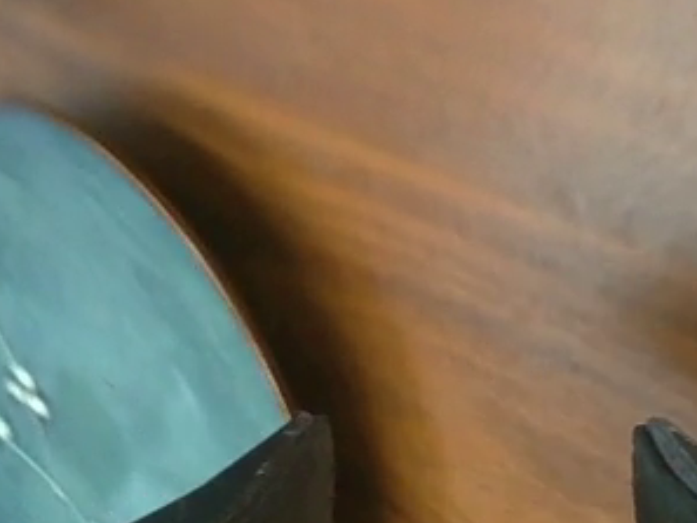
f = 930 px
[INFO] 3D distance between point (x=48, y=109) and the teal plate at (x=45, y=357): 7.5 centimetres
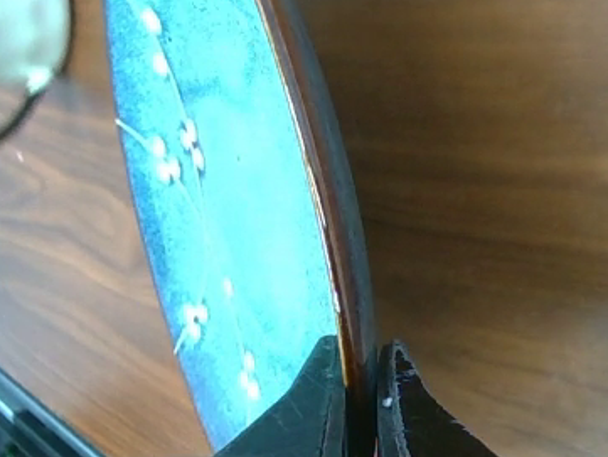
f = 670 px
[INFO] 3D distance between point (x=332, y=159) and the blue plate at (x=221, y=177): 9.7 centimetres
